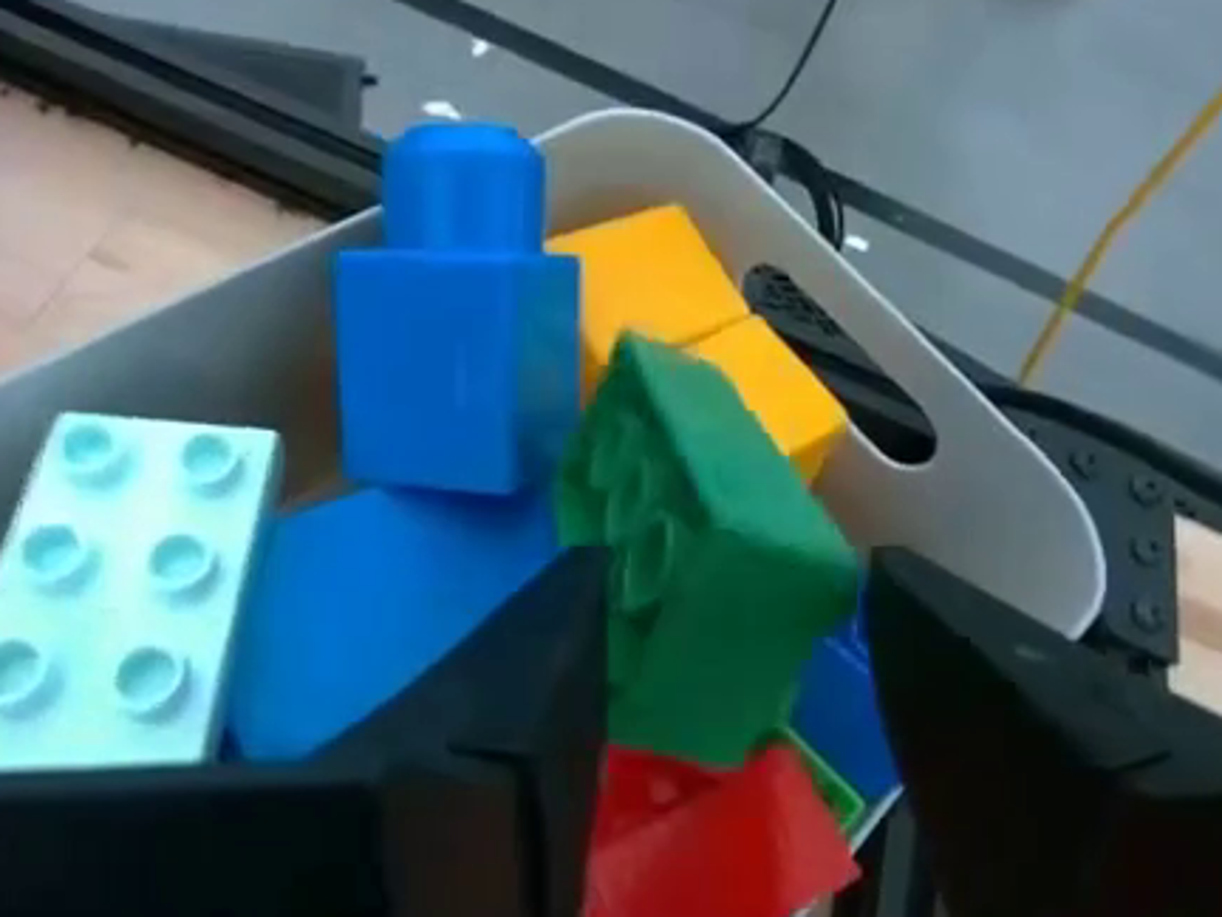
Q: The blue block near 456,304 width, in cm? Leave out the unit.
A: 3.9
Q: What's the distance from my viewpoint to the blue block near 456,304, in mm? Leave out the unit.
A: 142
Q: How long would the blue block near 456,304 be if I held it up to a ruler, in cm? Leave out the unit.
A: 5.9
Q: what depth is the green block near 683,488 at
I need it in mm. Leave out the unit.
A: 108
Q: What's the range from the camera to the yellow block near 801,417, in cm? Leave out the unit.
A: 18.4
